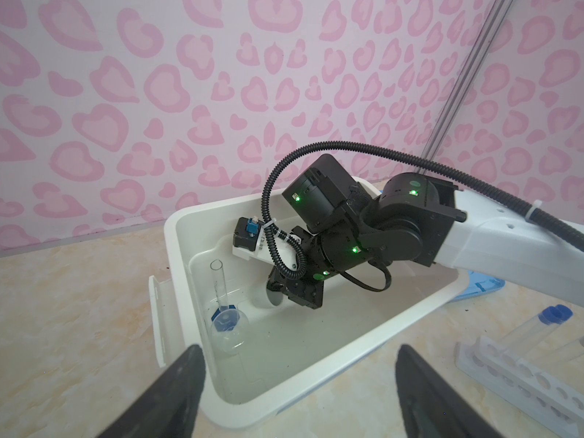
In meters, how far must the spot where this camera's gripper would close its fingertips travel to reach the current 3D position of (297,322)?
0.331

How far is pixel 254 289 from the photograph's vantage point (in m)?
0.440

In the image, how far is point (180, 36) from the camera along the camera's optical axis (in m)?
0.394

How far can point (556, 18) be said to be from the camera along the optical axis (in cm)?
54.2

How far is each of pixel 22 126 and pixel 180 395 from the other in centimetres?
50.7

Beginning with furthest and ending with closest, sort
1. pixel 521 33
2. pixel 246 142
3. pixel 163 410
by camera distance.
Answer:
pixel 521 33, pixel 246 142, pixel 163 410

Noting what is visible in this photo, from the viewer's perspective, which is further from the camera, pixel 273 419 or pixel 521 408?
pixel 521 408

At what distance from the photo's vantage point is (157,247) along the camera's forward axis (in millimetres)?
484

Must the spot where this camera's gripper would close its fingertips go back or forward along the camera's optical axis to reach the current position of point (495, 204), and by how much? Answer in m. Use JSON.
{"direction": "forward", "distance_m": 0.127}

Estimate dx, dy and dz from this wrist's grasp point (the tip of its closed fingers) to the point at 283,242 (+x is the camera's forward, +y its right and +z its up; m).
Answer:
(0.228, -0.013, 0.021)

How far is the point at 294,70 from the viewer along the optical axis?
503 mm

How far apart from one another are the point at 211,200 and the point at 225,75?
0.260 m

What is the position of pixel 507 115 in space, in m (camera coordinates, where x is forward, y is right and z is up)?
(0.655, 0.591, 0.265)

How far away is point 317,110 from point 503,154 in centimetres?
55.3

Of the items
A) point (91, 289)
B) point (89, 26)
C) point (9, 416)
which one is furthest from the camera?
point (91, 289)

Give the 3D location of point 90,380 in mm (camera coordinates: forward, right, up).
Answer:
(319, -259, -194)

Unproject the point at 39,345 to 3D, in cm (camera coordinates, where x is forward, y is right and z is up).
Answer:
(34.0, -34.5, -16.1)

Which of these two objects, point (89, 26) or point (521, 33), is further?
point (521, 33)

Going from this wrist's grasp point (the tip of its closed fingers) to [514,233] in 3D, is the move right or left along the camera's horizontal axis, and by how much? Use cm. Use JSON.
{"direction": "right", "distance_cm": 17.8}

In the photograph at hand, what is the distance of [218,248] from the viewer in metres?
0.364

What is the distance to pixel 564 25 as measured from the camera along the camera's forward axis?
21.02 inches

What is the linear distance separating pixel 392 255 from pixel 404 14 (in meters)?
0.570

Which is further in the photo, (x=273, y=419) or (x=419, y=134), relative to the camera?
(x=419, y=134)

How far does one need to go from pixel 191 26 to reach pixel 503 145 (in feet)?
2.674

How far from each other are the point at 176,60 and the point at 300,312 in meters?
0.448

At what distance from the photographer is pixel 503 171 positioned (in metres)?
0.688

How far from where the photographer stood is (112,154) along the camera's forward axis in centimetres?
44.7
